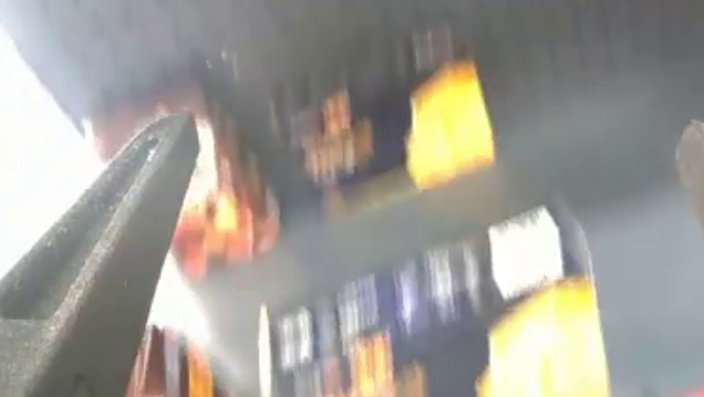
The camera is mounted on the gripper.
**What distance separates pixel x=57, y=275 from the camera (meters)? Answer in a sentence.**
The distance from the camera to pixel x=57, y=275 is 0.082m.

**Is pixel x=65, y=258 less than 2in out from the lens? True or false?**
false

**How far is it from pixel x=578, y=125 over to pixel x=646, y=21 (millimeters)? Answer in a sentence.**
As the crow flies, pixel x=578, y=125 to pixel x=646, y=21 is 86mm.

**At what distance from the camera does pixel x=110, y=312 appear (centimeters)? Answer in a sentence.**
The z-distance from the camera to pixel x=110, y=312 is 8.7cm.

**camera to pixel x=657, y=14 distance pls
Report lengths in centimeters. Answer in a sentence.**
Pixel x=657, y=14 has a depth from the camera of 41.5cm.

